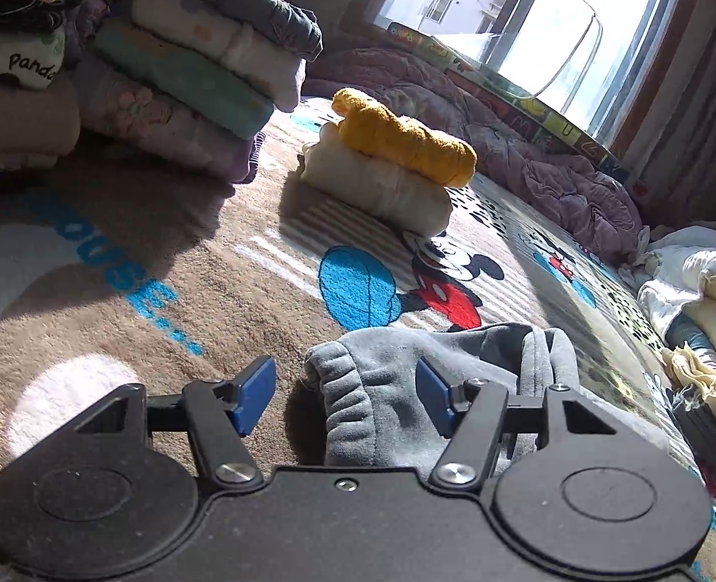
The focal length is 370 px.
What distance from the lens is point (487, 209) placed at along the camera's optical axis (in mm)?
848

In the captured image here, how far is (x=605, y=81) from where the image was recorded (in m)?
1.334

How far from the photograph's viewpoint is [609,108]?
1.384 metres

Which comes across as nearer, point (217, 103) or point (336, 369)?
point (336, 369)

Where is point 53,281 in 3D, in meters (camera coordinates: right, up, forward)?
(-0.185, 0.004, 0.172)

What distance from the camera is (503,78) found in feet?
4.588

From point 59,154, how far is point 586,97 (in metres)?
1.976

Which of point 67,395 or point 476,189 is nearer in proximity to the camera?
point 67,395

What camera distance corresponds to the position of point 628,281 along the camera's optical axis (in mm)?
1132

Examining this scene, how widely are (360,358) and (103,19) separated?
35.4 centimetres

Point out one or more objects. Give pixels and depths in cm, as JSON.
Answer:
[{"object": "purple quilt", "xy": [546, 175], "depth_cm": 135.2}, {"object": "Mickey Mouse blanket", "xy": [195, 265], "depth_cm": 24.7}, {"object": "folded grey fleece garment", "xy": [395, 385], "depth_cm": 17.7}, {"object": "cream roll", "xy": [380, 187], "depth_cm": 44.7}]

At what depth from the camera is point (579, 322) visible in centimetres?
52.4

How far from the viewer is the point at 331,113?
3.087 ft

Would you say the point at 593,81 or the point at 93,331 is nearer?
the point at 93,331

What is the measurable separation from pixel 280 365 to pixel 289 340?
0.070ft

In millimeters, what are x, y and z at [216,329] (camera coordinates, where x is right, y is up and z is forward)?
(-86, -24, 214)

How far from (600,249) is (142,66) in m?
1.481

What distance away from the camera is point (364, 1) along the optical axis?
4.642ft
